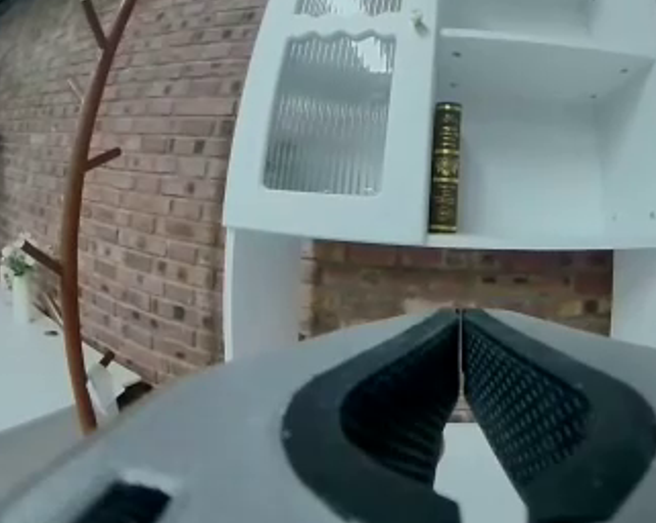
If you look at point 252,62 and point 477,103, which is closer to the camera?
point 252,62

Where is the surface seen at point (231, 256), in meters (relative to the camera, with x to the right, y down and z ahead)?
(-0.145, -0.004, 0.505)

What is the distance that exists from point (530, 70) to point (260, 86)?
0.462 metres

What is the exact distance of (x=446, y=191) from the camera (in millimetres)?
455

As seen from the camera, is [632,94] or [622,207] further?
[622,207]

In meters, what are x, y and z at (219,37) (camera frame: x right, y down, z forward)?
(-0.396, -0.650, 0.850)

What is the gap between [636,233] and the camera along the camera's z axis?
365mm

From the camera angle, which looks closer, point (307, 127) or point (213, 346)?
point (307, 127)

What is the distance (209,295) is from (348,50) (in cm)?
73.8

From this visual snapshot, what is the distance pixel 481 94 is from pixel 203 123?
778mm

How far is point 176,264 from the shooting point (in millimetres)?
952

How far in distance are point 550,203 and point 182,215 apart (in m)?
0.960

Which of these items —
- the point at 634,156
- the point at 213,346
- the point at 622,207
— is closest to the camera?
the point at 634,156

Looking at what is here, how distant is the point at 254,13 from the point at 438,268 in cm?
92.5

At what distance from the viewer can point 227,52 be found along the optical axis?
33.07 inches

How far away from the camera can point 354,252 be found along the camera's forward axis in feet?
2.488

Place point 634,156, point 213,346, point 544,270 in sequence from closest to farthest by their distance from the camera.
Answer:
point 634,156 < point 544,270 < point 213,346

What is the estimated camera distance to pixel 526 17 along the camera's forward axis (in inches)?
18.17

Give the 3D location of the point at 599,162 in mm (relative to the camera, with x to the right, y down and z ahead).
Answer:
(565, -180, 460)

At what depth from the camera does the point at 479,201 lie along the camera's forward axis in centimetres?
57.3

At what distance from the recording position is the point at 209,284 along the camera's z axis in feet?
2.998

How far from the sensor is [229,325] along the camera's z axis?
521mm

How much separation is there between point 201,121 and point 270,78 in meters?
0.541
